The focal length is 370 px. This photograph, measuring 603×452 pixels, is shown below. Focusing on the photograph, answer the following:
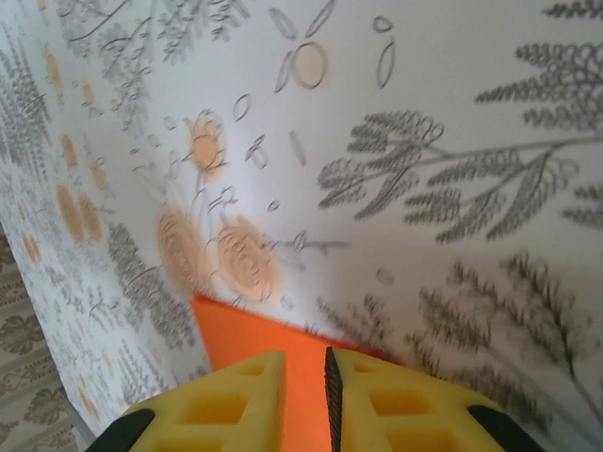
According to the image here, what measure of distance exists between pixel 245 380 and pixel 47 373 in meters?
0.739

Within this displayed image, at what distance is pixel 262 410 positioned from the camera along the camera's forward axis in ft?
0.204

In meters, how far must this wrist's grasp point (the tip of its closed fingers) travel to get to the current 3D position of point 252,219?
0.044

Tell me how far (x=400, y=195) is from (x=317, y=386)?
68mm

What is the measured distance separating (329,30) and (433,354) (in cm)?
7.1

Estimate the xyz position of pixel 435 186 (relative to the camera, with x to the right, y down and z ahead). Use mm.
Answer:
(24, -7, 68)

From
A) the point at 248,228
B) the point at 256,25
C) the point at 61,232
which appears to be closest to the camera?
the point at 256,25

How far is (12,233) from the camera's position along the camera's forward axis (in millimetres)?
449

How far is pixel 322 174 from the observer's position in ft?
0.281

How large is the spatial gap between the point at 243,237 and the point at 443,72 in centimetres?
7.4

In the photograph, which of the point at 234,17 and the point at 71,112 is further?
the point at 71,112

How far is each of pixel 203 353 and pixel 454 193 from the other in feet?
0.446

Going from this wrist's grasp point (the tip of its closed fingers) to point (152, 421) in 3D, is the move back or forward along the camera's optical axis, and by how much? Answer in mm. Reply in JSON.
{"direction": "back", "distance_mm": 34}

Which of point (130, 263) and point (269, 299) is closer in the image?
point (269, 299)

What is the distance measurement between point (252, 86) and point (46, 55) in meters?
0.160

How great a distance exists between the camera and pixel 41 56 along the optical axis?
191 millimetres

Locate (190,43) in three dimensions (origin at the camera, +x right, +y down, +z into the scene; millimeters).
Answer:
(-32, -52, 104)

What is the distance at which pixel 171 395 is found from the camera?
67mm

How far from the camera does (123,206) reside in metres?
0.175

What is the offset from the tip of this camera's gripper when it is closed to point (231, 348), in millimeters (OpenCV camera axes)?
(-29, 12, 48)

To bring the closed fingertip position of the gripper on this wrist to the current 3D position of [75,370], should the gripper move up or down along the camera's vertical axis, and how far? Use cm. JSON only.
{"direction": "down", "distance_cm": 13.8}

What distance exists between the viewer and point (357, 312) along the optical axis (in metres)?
0.091

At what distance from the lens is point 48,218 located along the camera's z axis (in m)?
0.293

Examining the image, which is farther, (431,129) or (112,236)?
(112,236)

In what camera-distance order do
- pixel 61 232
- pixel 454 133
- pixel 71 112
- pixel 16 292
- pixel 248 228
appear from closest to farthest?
pixel 454 133
pixel 248 228
pixel 71 112
pixel 61 232
pixel 16 292

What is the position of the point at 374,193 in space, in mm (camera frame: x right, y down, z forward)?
(15, -7, 78)

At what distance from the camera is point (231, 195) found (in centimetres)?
11.3
